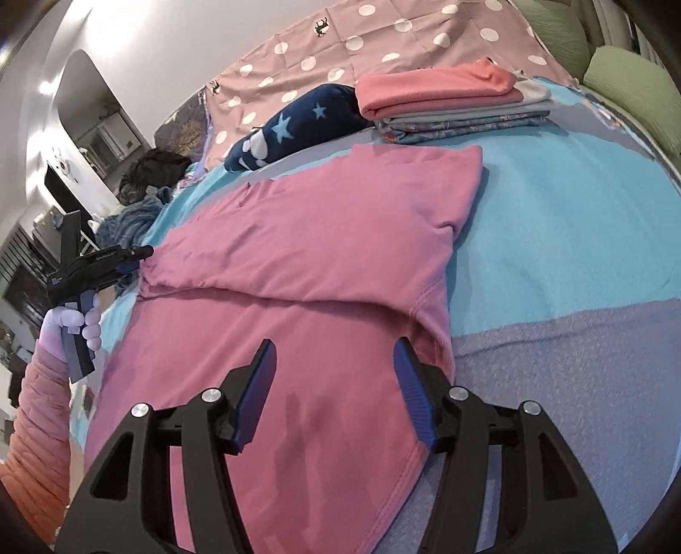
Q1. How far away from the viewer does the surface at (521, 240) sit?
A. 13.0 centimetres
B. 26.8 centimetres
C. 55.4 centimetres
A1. A

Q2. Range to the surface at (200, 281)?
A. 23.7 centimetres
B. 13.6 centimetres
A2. A

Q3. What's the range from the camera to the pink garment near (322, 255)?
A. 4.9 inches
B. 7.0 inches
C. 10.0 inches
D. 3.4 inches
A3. B

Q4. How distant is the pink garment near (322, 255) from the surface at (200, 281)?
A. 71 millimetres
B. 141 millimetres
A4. B

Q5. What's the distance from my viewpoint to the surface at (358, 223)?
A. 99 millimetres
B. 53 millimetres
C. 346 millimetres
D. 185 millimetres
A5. D

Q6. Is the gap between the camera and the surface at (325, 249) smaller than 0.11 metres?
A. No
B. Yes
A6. A

